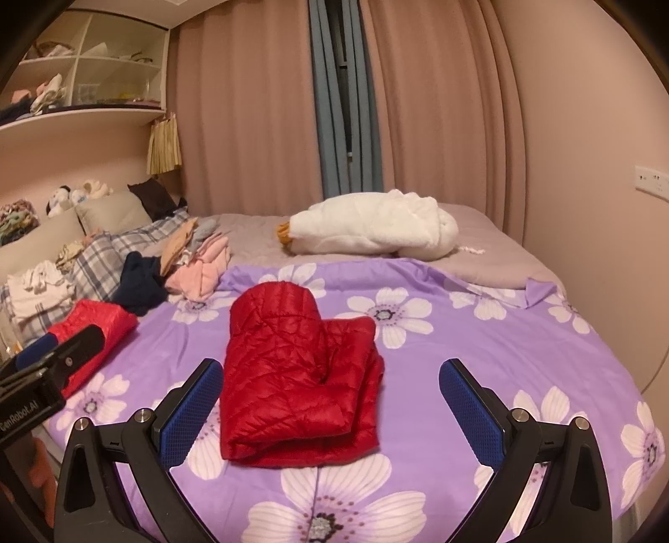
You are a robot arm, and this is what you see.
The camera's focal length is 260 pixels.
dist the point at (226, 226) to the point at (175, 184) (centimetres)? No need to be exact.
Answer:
About 68 centimetres.
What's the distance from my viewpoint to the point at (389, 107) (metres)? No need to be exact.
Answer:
About 1.16 metres.
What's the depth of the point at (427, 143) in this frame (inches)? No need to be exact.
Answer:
About 47 inches.
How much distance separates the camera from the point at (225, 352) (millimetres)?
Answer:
About 541 millimetres.
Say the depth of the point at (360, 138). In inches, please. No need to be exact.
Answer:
About 49 inches.
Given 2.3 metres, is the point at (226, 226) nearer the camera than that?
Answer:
Yes.
